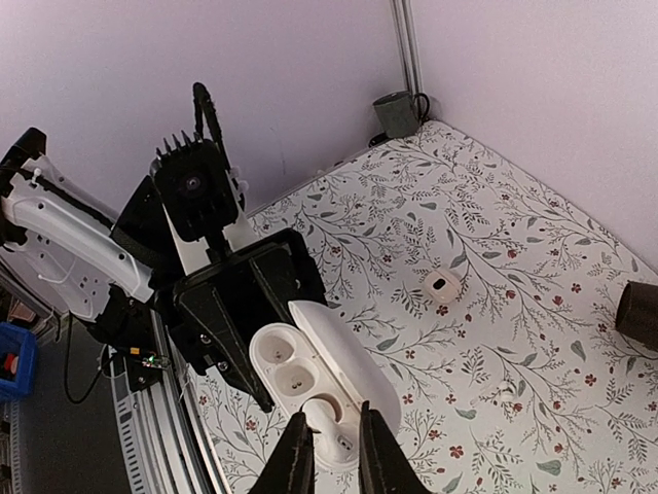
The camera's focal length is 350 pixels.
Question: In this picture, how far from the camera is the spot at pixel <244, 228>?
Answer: Roughly 0.218 meters from the viewpoint.

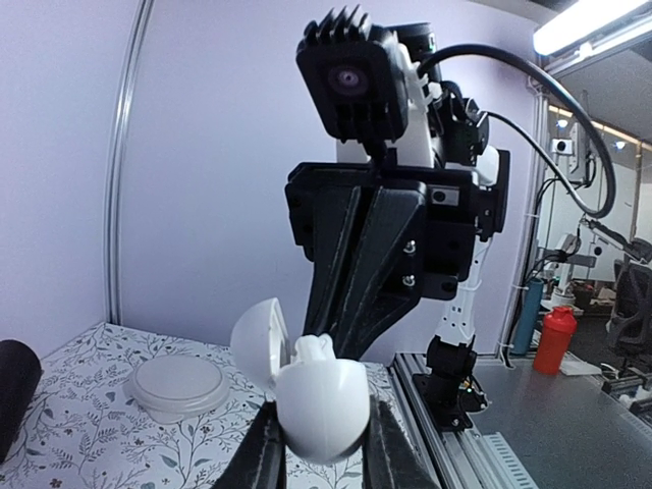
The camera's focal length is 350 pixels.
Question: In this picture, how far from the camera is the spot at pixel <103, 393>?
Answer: Roughly 0.476 meters from the viewpoint.

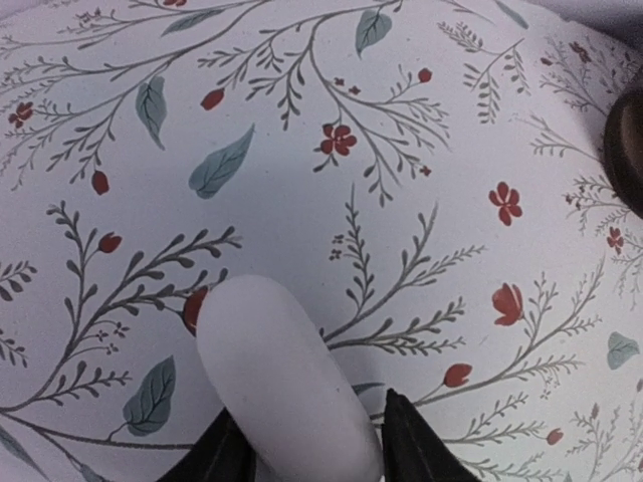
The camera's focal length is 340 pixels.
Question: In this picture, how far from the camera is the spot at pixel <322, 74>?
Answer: Roughly 0.124 meters from the viewpoint.

